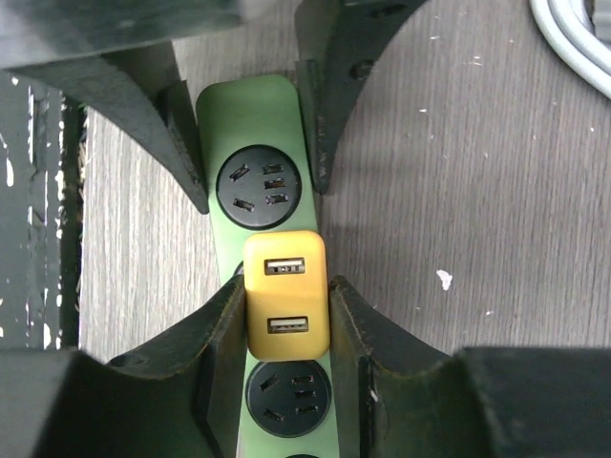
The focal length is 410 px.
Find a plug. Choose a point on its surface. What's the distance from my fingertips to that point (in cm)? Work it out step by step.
Where the fingertips would meet: at (286, 284), depth ~ 14.9 cm
Plug: at (284, 255), depth ~ 12.5 cm
Ahead = object depth - fingertip depth = 12.5 - 14.9 = -2.4 cm
Right of the fingertips ~ 0.0 cm
Down from the fingertips ~ -1.2 cm
Total distance = sqrt(ahead**2 + right**2 + down**2) = sqrt((-2.4)**2 + 0.0**2 + (-1.2)**2) = 2.7 cm
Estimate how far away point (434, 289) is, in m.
0.20
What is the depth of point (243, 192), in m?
0.18
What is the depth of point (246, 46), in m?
0.20
